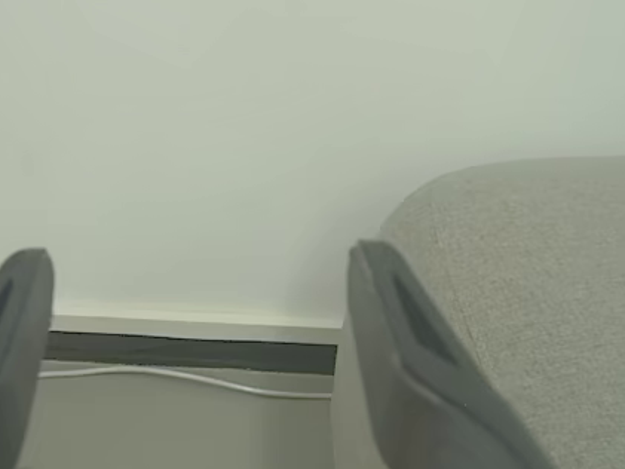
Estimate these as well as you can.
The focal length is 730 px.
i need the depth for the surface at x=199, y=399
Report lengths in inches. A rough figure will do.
About 31 inches.
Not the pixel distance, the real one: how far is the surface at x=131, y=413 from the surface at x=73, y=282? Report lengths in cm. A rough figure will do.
Roughly 15 centimeters in a straight line.
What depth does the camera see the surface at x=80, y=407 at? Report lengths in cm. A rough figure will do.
Roughly 76 centimeters from the viewpoint.
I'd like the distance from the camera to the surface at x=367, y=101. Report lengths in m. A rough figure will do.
0.66 meters, roughly.
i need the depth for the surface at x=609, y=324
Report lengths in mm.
368 millimeters, roughly.
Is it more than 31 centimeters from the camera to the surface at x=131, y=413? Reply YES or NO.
YES
